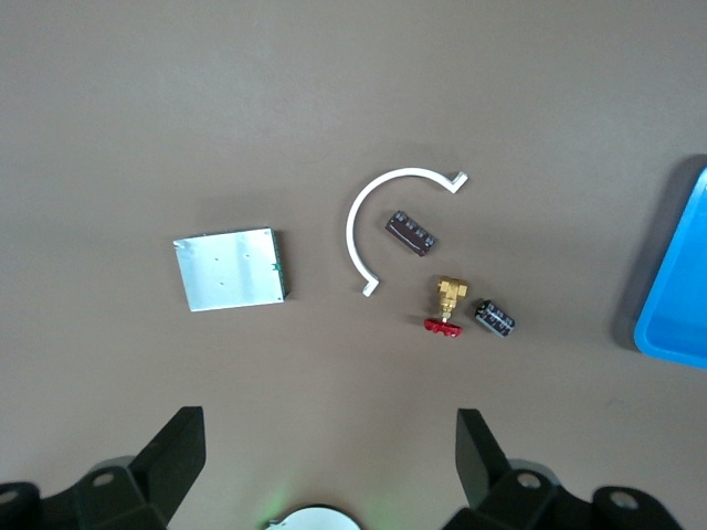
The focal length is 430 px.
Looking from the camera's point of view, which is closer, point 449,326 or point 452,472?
point 449,326

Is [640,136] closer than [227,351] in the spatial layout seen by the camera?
Yes

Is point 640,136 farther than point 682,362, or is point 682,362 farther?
point 682,362

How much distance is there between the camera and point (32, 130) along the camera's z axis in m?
0.564

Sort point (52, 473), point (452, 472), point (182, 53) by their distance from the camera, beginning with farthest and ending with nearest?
point (52, 473), point (452, 472), point (182, 53)

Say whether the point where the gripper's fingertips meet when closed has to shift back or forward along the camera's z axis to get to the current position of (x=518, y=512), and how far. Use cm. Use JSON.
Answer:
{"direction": "back", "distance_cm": 7.2}

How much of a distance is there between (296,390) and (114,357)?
28.1 centimetres

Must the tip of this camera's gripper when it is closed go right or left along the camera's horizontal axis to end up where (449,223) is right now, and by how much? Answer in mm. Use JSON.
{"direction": "right", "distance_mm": 131}

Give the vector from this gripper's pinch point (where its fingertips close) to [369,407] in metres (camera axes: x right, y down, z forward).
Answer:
(0.029, 0.144, 0.474)

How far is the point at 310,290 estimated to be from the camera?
23.52 inches

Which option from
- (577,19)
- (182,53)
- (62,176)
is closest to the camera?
(577,19)

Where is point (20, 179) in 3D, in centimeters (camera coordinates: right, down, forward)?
(-46.1, -12.4, 58.2)

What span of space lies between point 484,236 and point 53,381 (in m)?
0.681

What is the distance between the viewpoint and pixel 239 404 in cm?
65.0

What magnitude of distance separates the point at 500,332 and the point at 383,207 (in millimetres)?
228

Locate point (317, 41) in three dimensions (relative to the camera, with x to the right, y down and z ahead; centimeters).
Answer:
(-4.8, -27.7, 51.6)

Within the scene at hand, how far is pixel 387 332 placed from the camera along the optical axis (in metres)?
0.606

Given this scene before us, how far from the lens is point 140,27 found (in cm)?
52.4

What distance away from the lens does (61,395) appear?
2.180 ft

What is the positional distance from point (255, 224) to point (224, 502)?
468 mm

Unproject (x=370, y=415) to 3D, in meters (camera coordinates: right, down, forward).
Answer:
(0.020, 0.219, 0.641)

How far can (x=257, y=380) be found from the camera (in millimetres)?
637

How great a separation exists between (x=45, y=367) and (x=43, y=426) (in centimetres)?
10.8

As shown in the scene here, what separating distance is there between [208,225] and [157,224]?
2.83 inches

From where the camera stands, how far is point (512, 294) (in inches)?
22.86

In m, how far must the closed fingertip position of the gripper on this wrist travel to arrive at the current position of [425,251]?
0.405

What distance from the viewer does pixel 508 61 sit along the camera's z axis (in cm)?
50.9
